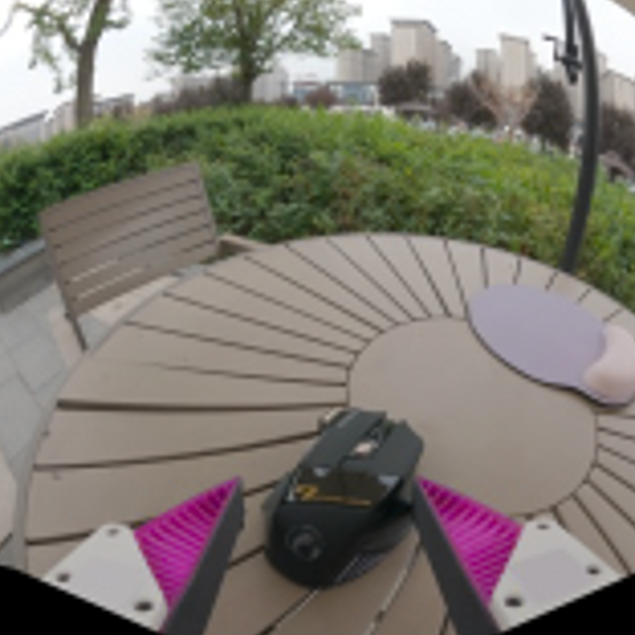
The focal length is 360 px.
Order the spot at [54, 348] and the spot at [225, 592] by distance to the camera: which is closest? Return JSON.

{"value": "spot at [225, 592]"}

Order the spot at [172, 466] and the spot at [384, 405] by distance to the camera: which is closest? Return JSON.

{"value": "spot at [172, 466]"}

Order the spot at [482, 311] and the spot at [79, 315] by distance to the camera: which is closest? Return JSON.

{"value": "spot at [482, 311]"}

Where along the depth axis is the spot at [352, 506], counting from the camera in mm? Return JSON.

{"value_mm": 158}

How much distance lies between the spot at [352, 506] and the spot at [54, 348], point to point in mm? Return JSON.

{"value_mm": 2085}

Between the spot at [225, 592] and the spot at [79, 315], what's the distance in mm? Return JSON.

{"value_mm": 814}

